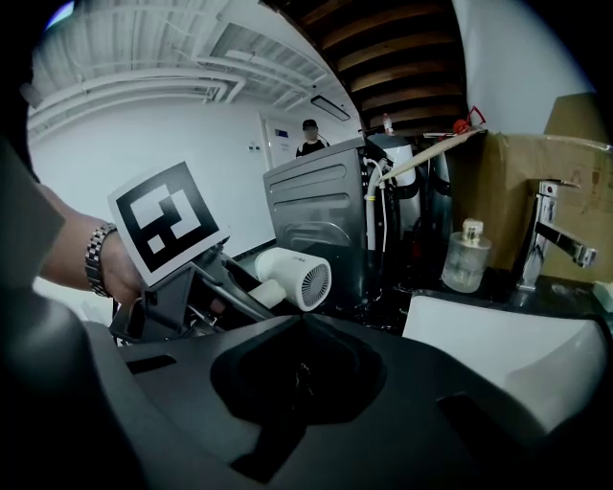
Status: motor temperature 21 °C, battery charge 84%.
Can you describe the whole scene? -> A dark gripper fills the bottom of the view, and a hand wearing a metal watch is on the left next to a printed marker. A white hair dryer lies in the middle, with a sink, a chrome faucet and a glass bottle on the right. Behind them are a grey appliance, brown cardboard, a person in a dark cap and a white room with exposed ceiling pipes.
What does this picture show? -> It is a wide-angle view from a gripper near a sink, with a white hair dryer, a hand beside a black and white square marker, and a large grey appliance behind.
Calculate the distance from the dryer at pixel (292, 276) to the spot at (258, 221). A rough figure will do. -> 2115 mm
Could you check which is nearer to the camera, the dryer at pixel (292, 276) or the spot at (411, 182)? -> the dryer at pixel (292, 276)
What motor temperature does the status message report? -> The motor temperature is reported as 21 °C.
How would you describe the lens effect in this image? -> Strong fisheye distortion with dark corners.
